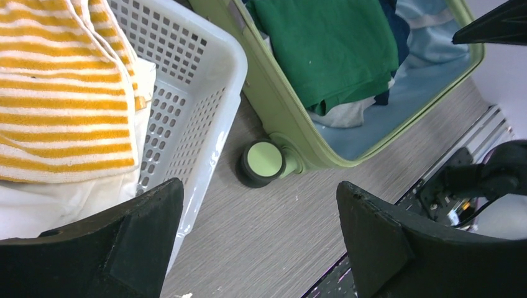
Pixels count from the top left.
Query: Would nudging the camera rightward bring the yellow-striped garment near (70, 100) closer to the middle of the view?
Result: No.
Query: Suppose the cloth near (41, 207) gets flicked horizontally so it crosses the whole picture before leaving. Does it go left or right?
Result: Right.
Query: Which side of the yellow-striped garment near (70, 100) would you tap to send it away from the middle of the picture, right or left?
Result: Right.
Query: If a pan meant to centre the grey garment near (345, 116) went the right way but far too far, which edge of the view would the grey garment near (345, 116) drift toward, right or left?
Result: Left.
